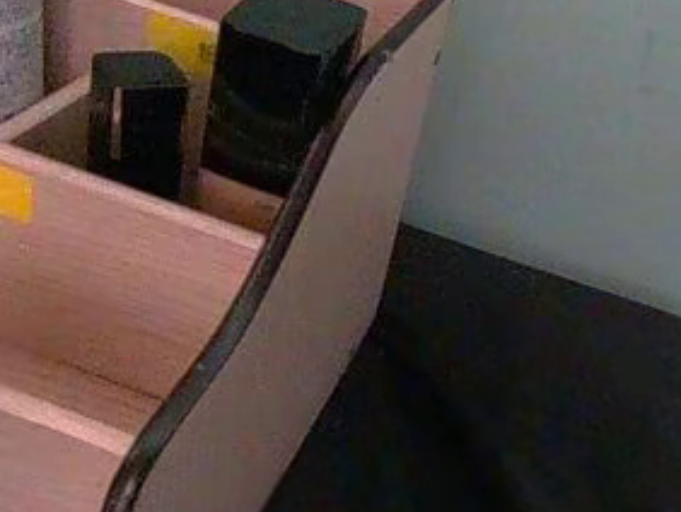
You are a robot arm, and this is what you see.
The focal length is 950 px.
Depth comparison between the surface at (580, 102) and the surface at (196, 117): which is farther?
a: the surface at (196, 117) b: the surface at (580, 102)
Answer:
b
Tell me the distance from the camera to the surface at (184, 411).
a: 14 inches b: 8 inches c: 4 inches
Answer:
b
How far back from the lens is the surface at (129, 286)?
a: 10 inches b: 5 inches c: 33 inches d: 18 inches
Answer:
a
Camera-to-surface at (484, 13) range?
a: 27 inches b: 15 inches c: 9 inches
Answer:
b
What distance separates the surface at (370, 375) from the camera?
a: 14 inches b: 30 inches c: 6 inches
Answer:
a
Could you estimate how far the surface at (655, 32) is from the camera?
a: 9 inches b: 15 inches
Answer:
b
